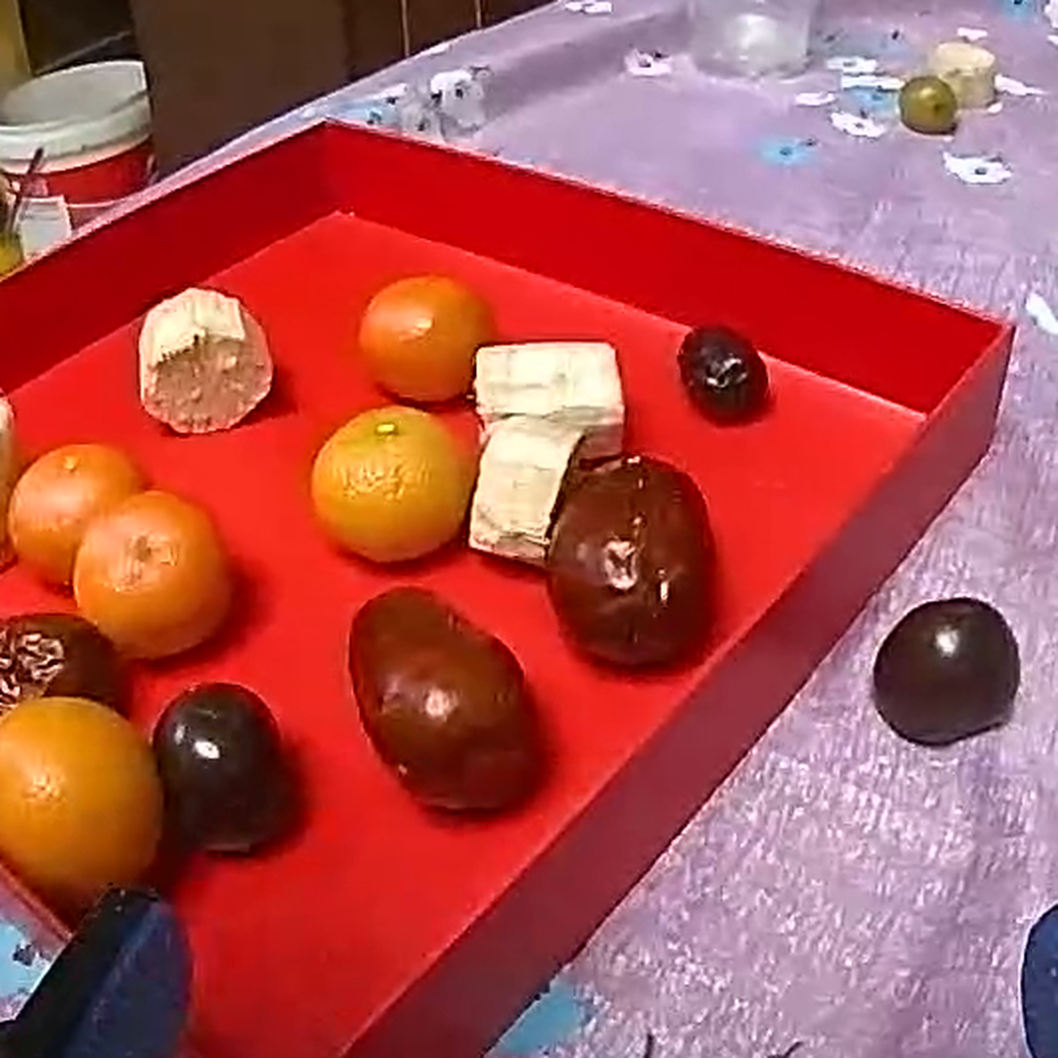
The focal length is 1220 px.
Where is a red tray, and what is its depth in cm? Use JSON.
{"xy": [362, 961], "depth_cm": 18.8}
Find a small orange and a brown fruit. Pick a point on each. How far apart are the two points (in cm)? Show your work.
Small orange: at (151, 576), depth ≈ 22.3 cm
Brown fruit: at (439, 685), depth ≈ 19.7 cm
Gap in the image plane ≈ 6.2 cm
Depth gap = 22.3 - 19.7 = 2.6 cm
Distance = √(gap in the image plane² + depth gap²) = √(6.2² + 2.6²) = 6.7 cm
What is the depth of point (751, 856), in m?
0.20
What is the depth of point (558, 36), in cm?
48.6
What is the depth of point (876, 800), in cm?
21.2
